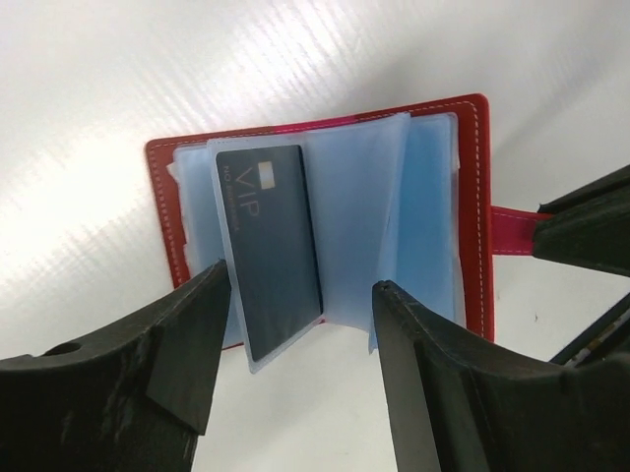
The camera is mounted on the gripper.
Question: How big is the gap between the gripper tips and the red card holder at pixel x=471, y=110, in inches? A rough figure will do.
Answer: About 4in.

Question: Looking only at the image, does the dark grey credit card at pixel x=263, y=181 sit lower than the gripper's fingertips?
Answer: No.

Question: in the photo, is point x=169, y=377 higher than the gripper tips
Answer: No.

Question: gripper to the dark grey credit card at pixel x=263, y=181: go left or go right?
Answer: Left.

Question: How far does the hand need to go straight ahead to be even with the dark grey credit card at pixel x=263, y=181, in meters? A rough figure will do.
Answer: About 0.04m.

